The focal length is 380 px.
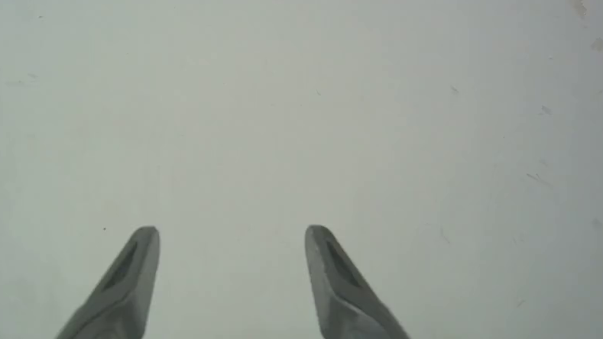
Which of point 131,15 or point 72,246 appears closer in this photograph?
point 131,15

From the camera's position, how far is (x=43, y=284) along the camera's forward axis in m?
0.77

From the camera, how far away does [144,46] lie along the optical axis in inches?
24.56

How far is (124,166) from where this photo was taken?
67.6 cm

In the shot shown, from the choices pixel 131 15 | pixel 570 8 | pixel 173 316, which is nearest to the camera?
pixel 570 8

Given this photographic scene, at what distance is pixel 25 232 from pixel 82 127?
11.70 inches

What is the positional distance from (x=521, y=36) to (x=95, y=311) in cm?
61.3

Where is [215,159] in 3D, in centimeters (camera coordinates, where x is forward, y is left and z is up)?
(64.7, 15.1, 1.7)

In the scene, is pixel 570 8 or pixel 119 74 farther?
pixel 119 74

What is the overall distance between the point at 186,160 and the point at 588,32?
604mm

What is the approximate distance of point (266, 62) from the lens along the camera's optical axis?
60.3 centimetres

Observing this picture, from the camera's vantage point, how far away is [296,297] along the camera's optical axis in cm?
67.1

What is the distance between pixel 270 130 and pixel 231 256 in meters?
0.24

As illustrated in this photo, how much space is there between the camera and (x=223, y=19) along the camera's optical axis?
597mm

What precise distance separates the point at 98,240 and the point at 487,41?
0.75 meters

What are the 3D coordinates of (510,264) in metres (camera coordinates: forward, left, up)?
(0.599, -0.304, -0.142)

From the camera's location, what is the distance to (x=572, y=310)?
595 millimetres

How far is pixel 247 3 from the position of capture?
588 millimetres

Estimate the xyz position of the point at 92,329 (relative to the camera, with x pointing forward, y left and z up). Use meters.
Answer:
(0.064, 0.039, -0.030)

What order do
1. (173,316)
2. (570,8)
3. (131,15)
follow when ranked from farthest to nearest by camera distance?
(173,316), (131,15), (570,8)

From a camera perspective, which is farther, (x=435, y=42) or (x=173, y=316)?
(x=173, y=316)

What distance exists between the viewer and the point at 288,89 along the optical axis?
606 mm

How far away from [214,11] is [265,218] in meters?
0.35
